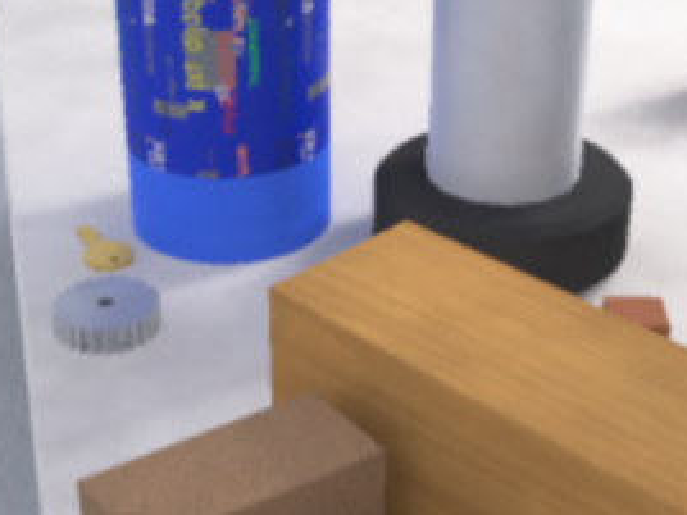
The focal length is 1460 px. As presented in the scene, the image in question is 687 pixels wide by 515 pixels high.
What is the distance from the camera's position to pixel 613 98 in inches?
29.56

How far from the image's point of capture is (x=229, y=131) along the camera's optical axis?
575mm

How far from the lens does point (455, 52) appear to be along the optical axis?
55.4 cm

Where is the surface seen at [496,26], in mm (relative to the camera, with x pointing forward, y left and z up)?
(541, -55, 84)

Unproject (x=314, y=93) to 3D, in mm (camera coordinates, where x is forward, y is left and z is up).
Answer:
(589, 12, 66)

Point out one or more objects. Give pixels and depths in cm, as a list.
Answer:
- block (562, 470): 37.2 cm
- gear (106, 316): 54.8 cm
- key (103, 252): 60.7 cm

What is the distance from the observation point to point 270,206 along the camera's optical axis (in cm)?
59.6

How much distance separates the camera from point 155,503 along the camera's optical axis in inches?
14.88

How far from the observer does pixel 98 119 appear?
735mm

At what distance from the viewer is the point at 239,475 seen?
0.389 m

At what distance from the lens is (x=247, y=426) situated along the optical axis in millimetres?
408
